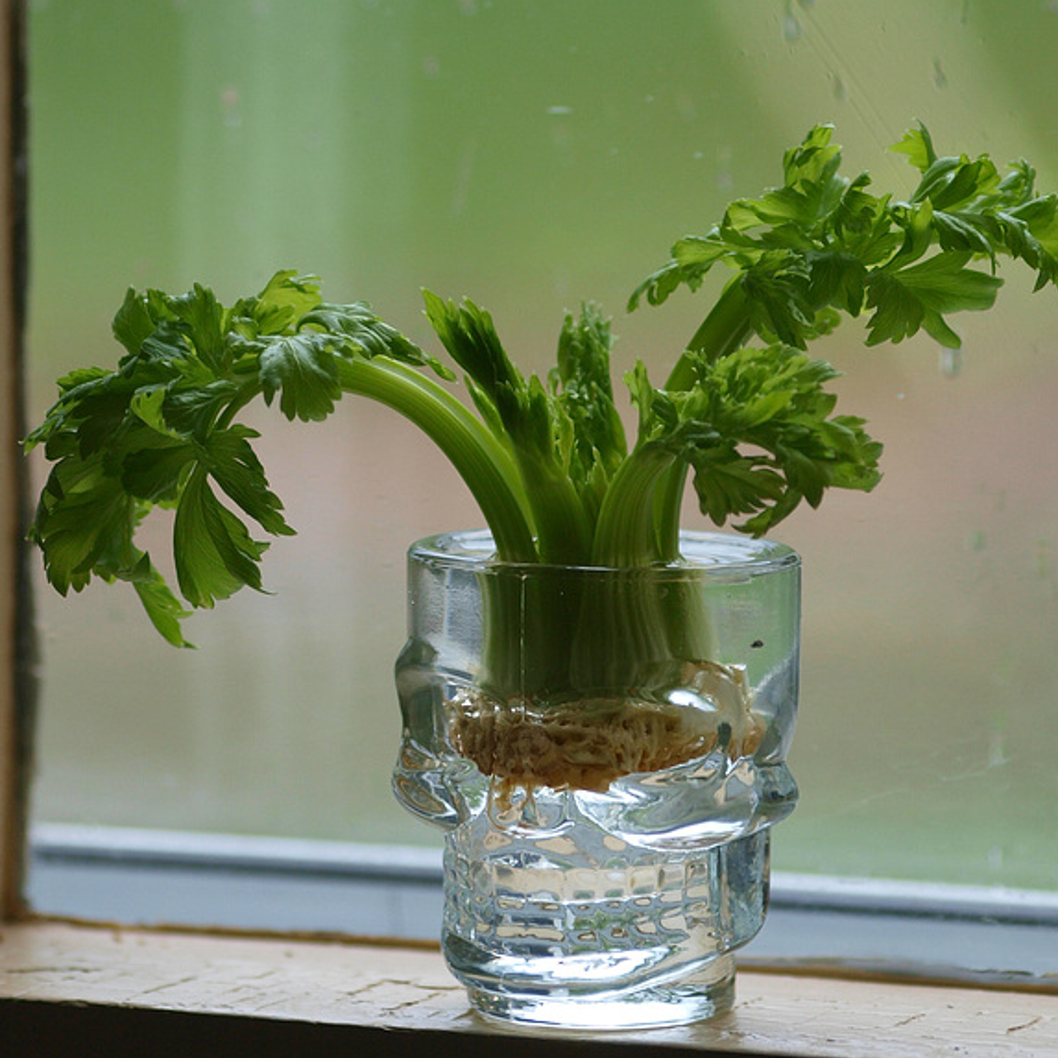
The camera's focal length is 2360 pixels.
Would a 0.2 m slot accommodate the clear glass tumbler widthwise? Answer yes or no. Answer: Yes.
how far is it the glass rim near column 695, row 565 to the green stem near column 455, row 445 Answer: Around 0.053 m.
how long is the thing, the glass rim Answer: Around 0.080 m.
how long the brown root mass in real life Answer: Around 0.058 m.
